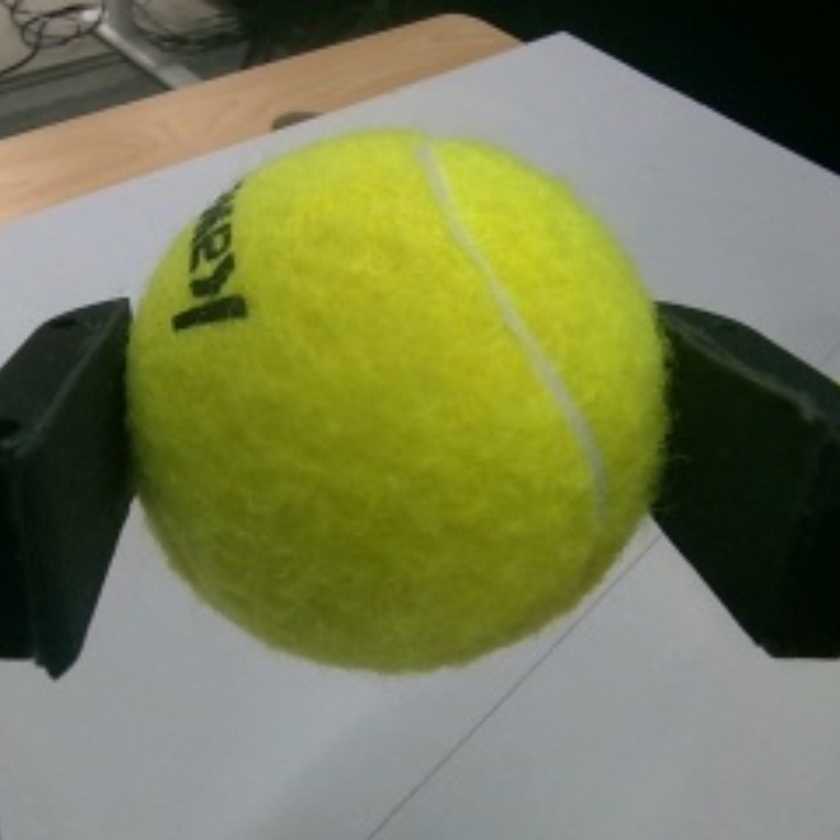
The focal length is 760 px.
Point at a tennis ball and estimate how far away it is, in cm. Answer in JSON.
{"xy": [393, 383], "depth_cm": 7.7}
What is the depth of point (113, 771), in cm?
20.7
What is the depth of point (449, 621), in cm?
8.5
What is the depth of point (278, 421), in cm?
8.0
